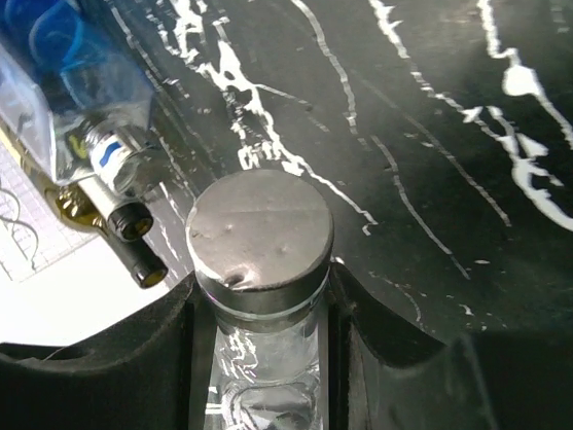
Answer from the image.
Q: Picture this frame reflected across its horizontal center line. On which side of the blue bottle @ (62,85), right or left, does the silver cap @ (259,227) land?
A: right
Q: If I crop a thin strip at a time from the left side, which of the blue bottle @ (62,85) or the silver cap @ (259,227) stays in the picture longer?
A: the silver cap
